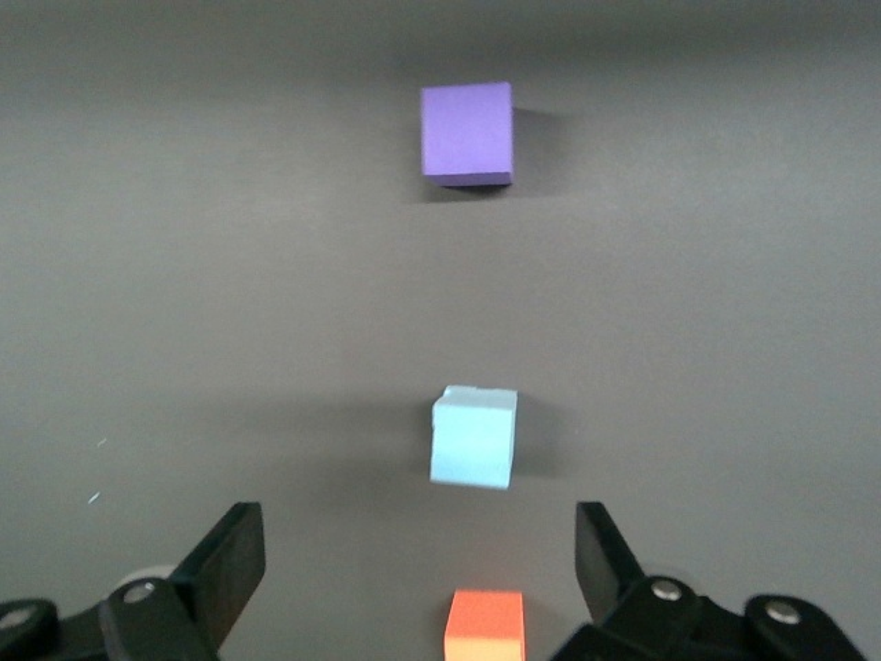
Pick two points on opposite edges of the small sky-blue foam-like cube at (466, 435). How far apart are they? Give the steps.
Real span ≈ 5.7 cm
Edges: (434, 434), (513, 438)
Span in the image = √((513 − 434)² + (438 − 434)²) = 79 px
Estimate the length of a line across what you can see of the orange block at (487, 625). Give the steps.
Real span ≈ 6.2 cm
Edges: (448, 625), (523, 625)
Span in the image = 523 − 448 = 75 px
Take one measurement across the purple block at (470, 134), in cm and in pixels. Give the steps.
Real span ≈ 6.3 cm
Edges: (421, 134), (511, 134)
Span in the image = 511 − 421 = 90 px
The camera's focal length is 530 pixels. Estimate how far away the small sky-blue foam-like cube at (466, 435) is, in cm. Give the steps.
Distance from the camera = focal length × real span / span in the image = 530 × 5.7 / 79 = 38.2 cm
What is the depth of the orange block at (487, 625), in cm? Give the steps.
Distance from the camera = focal length × real span / span in the image = 530 × 6.2 / 75 = 43.8 cm
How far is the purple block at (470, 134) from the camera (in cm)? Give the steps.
Distance from the camera = focal length × real span / span in the image = 530 × 6.3 / 90 = 37.1 cm
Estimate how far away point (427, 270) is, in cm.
44.6
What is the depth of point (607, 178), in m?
0.414
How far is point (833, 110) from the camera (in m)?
0.383
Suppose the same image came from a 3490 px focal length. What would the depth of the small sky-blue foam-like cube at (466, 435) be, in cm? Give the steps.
Distance from the camera = focal length × real span / span in the image = 3490 × 5.7 / 79 = 251.8 cm
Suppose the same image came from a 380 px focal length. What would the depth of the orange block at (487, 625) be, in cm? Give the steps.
Distance from the camera = focal length × real span / span in the image = 380 × 6.2 / 75 = 31.4 cm
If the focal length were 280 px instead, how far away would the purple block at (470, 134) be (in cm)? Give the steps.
Distance from the camera = focal length × real span / span in the image = 280 × 6.3 / 90 = 19.6 cm
